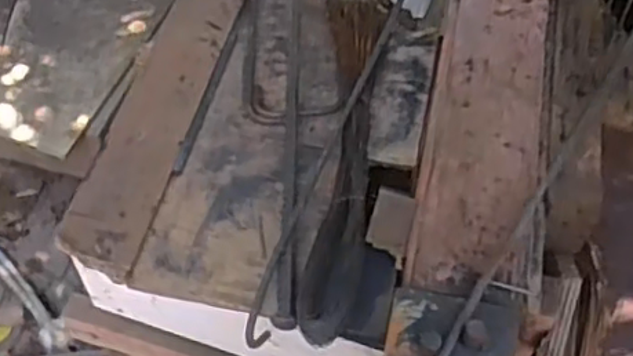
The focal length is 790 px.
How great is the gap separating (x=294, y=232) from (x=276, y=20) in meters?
0.320

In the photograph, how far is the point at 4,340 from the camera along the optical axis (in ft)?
4.833

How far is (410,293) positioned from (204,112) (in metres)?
0.316

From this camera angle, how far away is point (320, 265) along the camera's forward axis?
717 mm

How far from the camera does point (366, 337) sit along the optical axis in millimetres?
683

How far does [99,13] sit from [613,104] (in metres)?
1.208

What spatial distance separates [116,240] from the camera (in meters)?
0.733

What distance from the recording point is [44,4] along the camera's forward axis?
1701mm

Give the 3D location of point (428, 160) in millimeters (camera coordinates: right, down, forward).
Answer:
(105, -16, 750)

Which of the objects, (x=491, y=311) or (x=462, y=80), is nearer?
(x=491, y=311)

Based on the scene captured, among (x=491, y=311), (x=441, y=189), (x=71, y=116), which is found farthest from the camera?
(x=71, y=116)

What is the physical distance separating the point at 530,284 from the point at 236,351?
0.302 m

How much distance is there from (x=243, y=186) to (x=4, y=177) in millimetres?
1058

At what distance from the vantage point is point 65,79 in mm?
1583

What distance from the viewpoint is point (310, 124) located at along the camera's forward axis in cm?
83.3

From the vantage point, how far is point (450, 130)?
0.770 meters

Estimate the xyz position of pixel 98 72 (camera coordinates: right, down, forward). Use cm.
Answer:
(-44.5, -21.5, 159.0)

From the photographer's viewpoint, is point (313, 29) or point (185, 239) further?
point (313, 29)

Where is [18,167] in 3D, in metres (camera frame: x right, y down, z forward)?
(-0.660, -0.023, 1.711)

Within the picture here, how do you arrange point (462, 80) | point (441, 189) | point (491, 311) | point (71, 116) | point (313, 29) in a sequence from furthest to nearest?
point (71, 116), point (313, 29), point (462, 80), point (441, 189), point (491, 311)

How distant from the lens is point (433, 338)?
61.7cm

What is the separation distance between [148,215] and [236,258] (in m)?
0.099

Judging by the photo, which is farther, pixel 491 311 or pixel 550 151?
pixel 550 151
